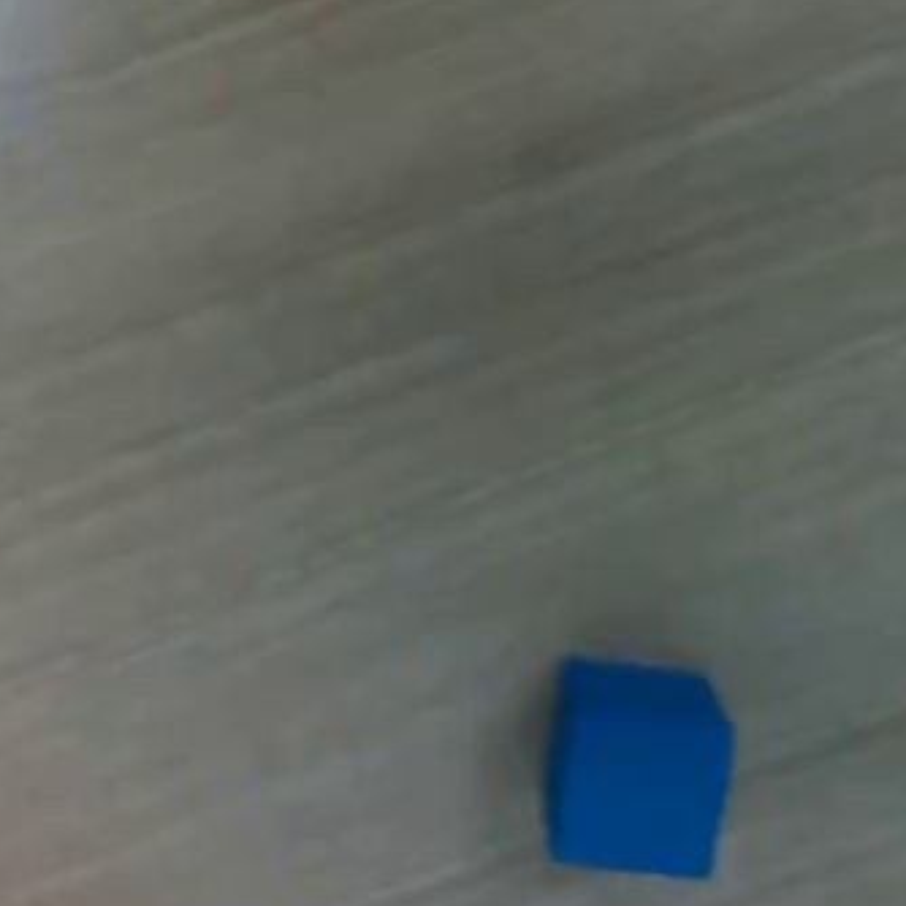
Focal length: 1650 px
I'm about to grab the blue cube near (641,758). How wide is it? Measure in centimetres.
about 2.9 centimeters
